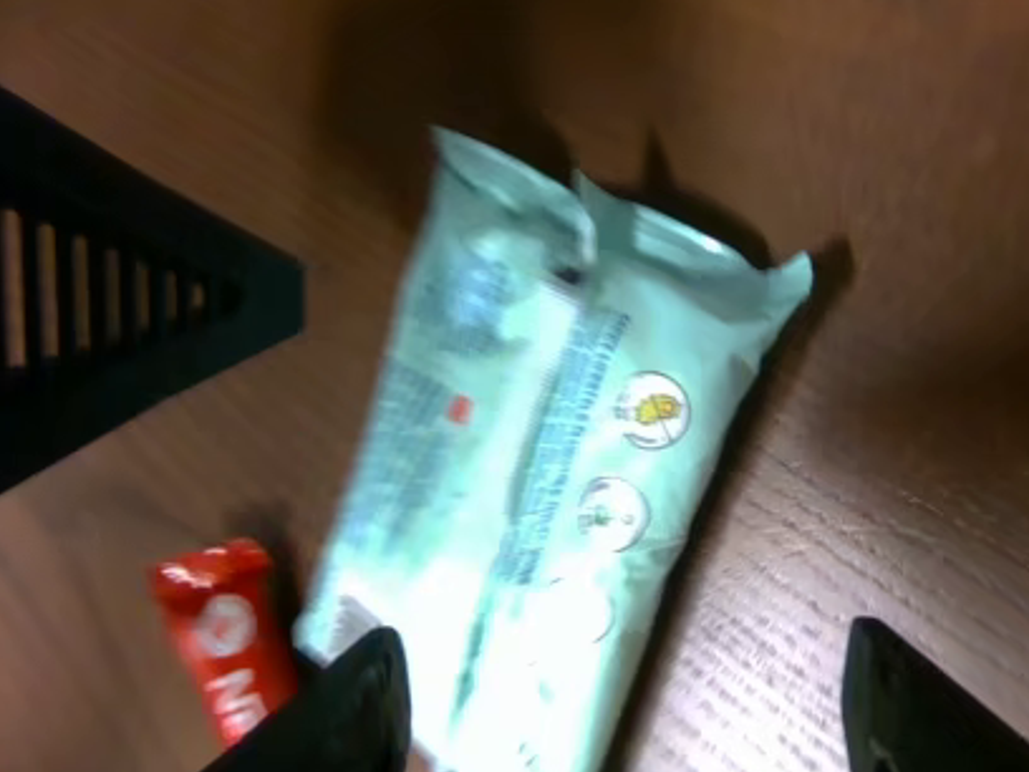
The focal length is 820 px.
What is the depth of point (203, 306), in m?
0.147
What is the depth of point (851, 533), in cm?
14.5
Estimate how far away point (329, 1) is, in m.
0.207
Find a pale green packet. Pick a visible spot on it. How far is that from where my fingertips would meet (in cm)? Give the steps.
Where the fingertips would meet: pixel (611, 698), depth: about 9.5 cm
Pale green packet: pixel (588, 324), depth: about 14.4 cm
Ahead = object depth - fingertip depth = 14.4 - 9.5 = 4.9 cm
Right of the fingertips: about -0.4 cm
Down from the fingertips: about -4.8 cm
Distance = sqrt(ahead^2 + right^2 + down^2) = sqrt(4.9^2 + (-0.4)^2 + (-4.8)^2) = 6.9 cm
